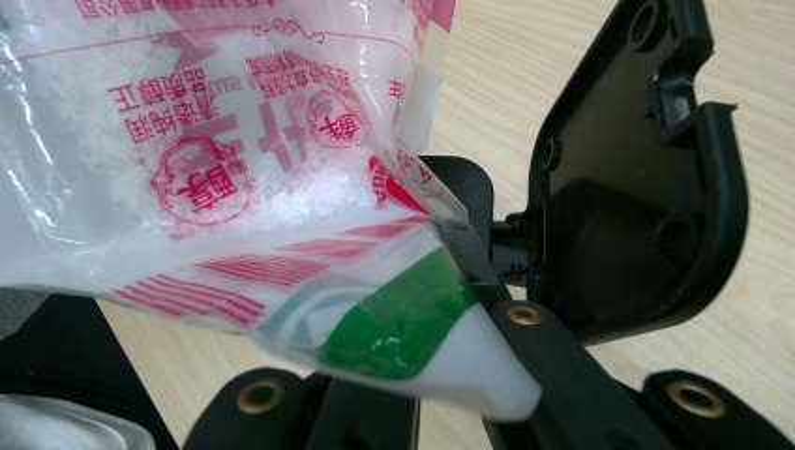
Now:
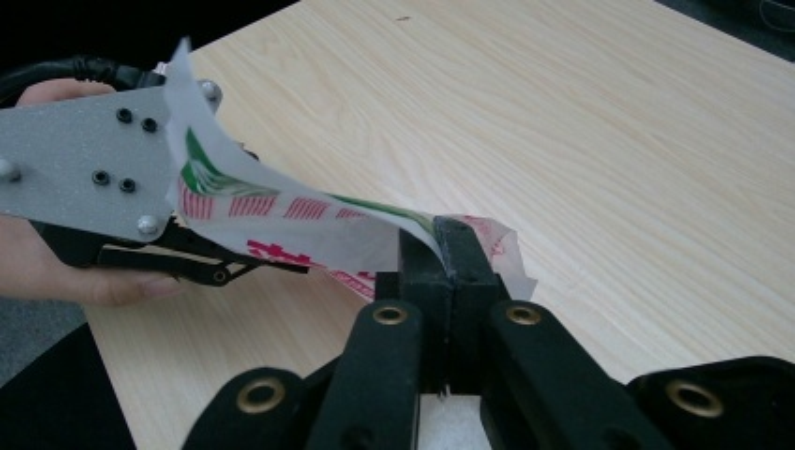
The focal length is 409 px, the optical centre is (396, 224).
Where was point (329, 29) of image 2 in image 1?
out of view
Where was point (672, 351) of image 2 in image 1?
hidden
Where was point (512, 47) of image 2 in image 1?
out of view
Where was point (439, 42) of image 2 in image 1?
out of view
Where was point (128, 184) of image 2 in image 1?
out of view
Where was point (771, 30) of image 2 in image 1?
out of view
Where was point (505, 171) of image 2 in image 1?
[454, 29]
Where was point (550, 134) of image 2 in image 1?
out of view
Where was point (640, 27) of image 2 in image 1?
out of view
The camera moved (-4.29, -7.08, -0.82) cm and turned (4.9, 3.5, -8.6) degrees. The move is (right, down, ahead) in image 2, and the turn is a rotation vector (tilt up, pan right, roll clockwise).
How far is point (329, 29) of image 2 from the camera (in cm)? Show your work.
Match in image 1: out of view, so can't triangulate
Estimated depth ≈ 43.6 cm
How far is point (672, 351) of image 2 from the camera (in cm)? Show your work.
Match in image 1: hidden, so can't triangulate
Estimated depth ≈ 25.0 cm
